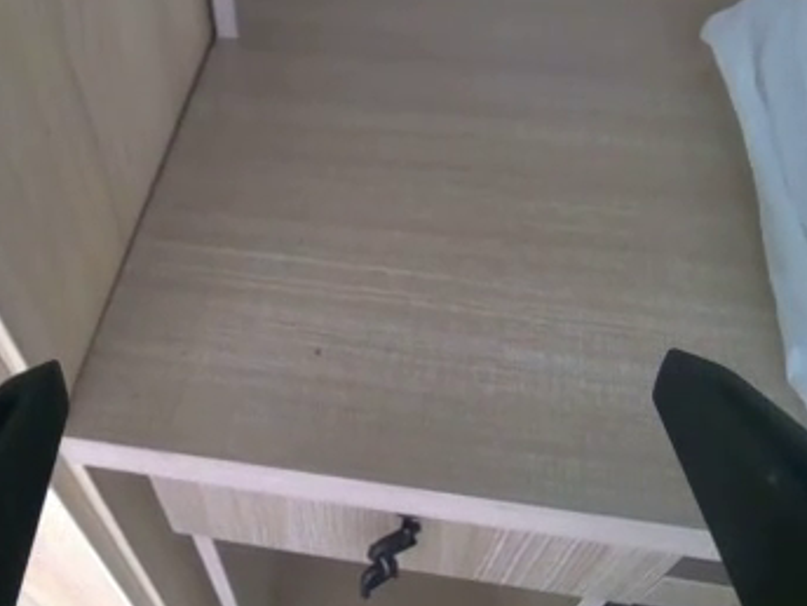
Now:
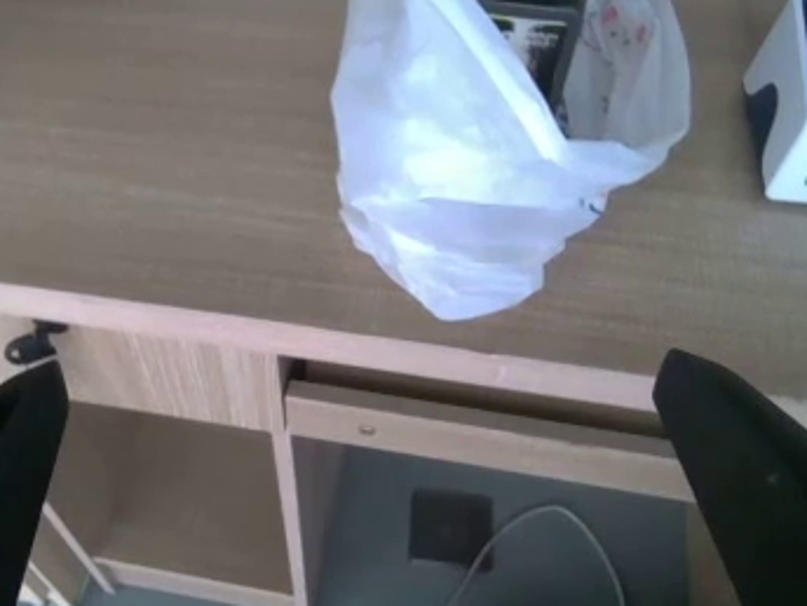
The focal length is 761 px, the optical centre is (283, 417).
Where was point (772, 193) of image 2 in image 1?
out of view
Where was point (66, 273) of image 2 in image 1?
[476, 473]
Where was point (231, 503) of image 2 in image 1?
[400, 595]
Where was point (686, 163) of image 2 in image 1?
out of view
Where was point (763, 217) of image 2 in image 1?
out of view
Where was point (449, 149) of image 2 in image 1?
out of view
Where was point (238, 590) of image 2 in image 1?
out of view
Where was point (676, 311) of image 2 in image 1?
out of view
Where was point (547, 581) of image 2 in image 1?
out of view
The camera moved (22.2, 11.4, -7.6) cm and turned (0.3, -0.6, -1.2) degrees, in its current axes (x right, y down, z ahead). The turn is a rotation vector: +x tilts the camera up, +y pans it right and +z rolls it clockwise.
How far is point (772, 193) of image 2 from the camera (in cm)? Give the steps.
In image 1: out of view, so can't triangulate
Depth ≈ 44.6 cm
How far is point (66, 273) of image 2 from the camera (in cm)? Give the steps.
In image 1: (476, 473)
Lens distortion: small
Without the rotation = (476, 473) rotated by (-0.3, 0.6, 1.2) degrees = (483, 481)
Parallax in x = 483 - 66 = 417 px
Pixels from centre = 483 - 283 = 200 px
Depth = (focal length · move right - pixels from centre · move ahead) / parallax = (761 · 22.2 - 200 · (-7.6)) / 417 = (16894.2 - (-1520)) / 417 = 18414.2 / 417 = 44.2 cm
